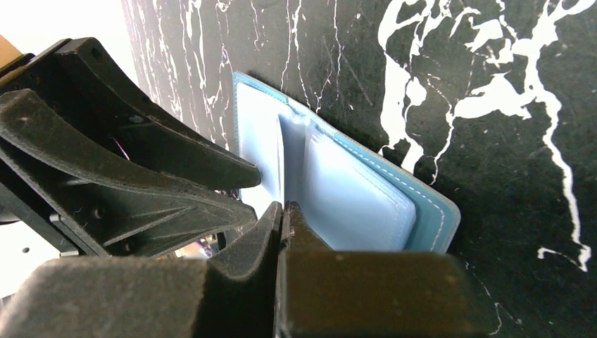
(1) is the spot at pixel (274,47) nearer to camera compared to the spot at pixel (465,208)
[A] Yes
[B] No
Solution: [B] No
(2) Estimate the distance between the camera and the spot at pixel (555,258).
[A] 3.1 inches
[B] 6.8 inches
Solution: [A] 3.1 inches
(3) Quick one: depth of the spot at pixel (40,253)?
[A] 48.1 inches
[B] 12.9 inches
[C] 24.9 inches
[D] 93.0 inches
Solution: [B] 12.9 inches
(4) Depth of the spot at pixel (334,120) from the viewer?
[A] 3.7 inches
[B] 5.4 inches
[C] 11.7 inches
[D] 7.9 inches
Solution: [B] 5.4 inches
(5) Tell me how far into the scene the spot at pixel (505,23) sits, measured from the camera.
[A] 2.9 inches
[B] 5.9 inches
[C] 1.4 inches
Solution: [A] 2.9 inches
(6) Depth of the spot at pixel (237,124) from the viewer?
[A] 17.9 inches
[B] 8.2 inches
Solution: [B] 8.2 inches
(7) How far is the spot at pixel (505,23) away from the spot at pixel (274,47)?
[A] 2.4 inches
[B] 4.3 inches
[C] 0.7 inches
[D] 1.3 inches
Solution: [B] 4.3 inches
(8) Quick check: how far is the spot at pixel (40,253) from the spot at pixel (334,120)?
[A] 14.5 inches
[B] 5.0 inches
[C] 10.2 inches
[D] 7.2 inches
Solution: [A] 14.5 inches
